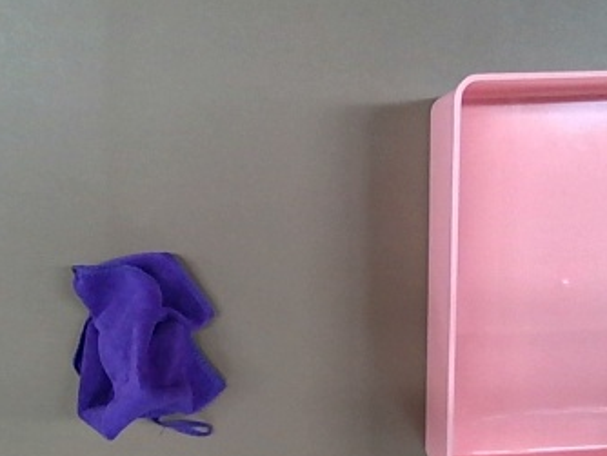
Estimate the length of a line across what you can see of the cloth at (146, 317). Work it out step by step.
Physical size ≈ 13.3 cm
Endpoints: (144, 253), (150, 420)
Apparent size = sqrt((150 - 144)^2 + (420 - 253)^2) = 167 px
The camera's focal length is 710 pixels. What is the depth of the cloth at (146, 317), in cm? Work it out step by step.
Distance = focal length * physical size / apparent size = 710 * 13.3 / 167 = 56.5 cm
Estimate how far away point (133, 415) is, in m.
0.498
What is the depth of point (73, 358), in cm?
58.6
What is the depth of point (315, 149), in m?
0.547
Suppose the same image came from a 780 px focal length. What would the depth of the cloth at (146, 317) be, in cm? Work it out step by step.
Distance = focal length * physical size / apparent size = 780 * 13.3 / 167 = 62.1 cm
